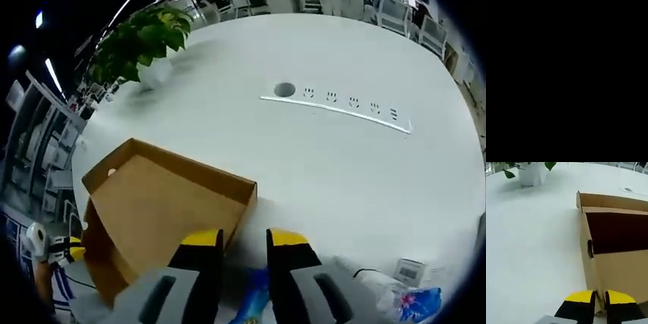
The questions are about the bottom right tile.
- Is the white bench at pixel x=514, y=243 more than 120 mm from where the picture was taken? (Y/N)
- Y
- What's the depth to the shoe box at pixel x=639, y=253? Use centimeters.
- That's 22.7 cm.
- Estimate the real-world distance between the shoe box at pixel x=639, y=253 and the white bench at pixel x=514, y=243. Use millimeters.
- My estimate is 306 mm.
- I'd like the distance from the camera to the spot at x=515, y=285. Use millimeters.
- Approximately 203 mm.
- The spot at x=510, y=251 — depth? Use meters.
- About 0.255 m.
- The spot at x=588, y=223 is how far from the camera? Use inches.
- 7.6 in.
